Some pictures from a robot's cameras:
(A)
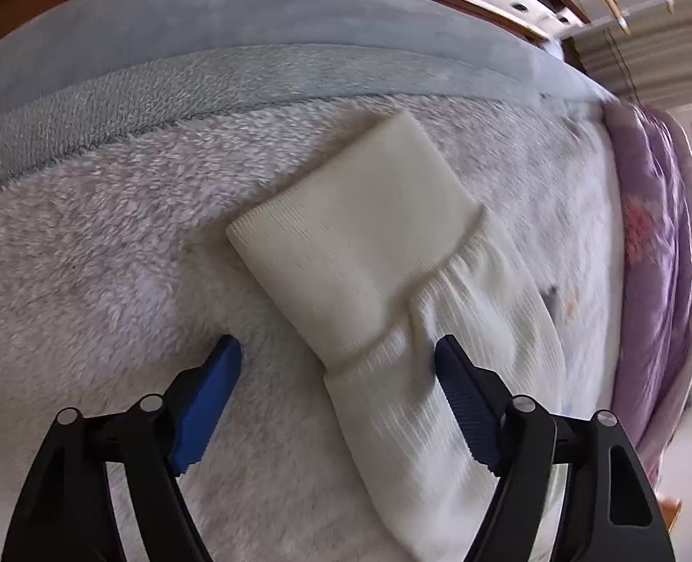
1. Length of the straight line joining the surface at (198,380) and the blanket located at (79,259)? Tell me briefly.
About 2.5 inches apart.
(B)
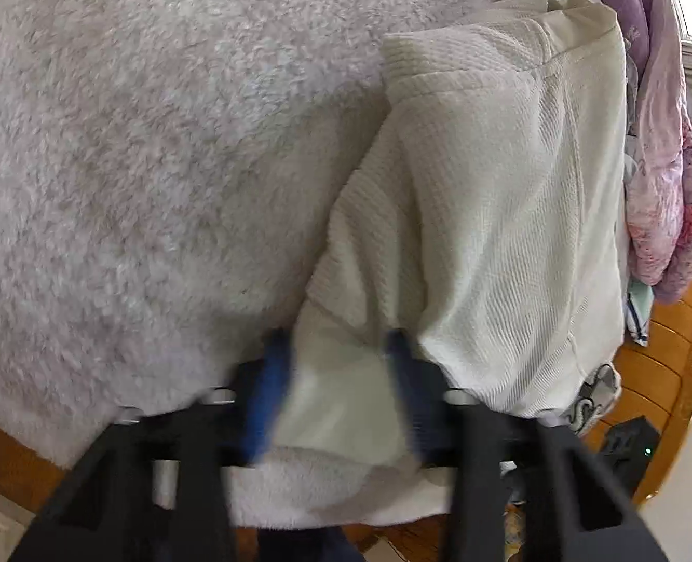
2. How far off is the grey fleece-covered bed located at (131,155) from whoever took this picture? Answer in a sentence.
The grey fleece-covered bed located at (131,155) sits about 3.2 inches away.
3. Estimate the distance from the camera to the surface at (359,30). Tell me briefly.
About 4.2 inches from the camera.
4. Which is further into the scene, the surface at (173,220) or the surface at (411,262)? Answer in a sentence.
It's the surface at (411,262).
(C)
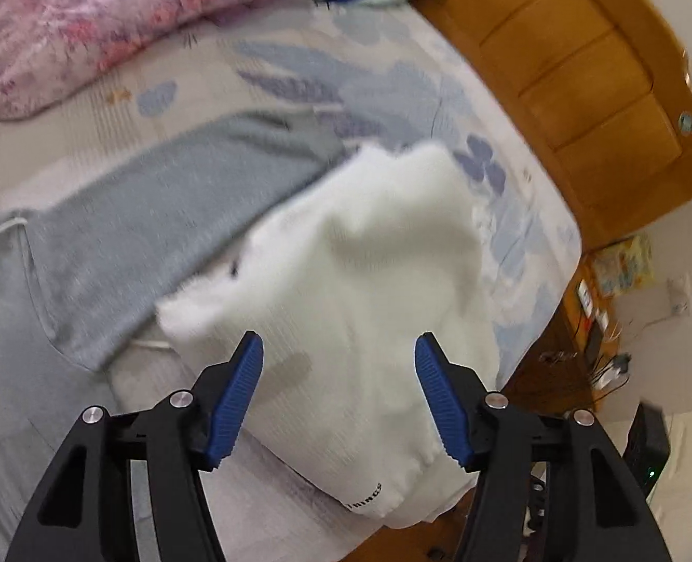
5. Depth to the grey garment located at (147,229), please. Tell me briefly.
Close to 12.8 inches.
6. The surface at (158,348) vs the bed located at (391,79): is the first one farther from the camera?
No.
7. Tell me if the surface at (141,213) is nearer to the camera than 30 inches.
Yes.
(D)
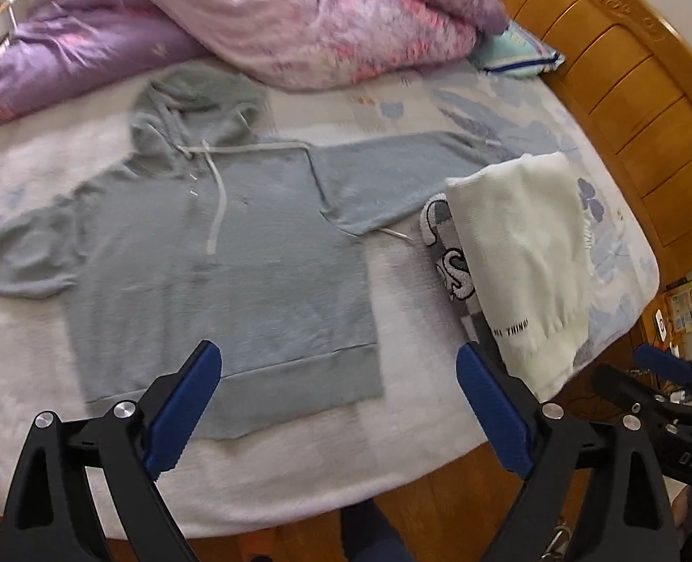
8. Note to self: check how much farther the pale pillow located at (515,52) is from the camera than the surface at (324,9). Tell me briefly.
Around 11.1 inches deeper.
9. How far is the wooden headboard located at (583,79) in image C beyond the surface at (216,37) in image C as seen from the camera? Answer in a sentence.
It's 6.9 inches deeper.
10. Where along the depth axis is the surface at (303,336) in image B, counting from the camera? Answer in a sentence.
It's roughly 5.0 inches from the lens.
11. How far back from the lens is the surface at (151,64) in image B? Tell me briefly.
Looks like 2.9 inches.
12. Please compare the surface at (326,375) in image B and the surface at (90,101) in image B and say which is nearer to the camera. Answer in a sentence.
That would be the surface at (90,101) in image B.
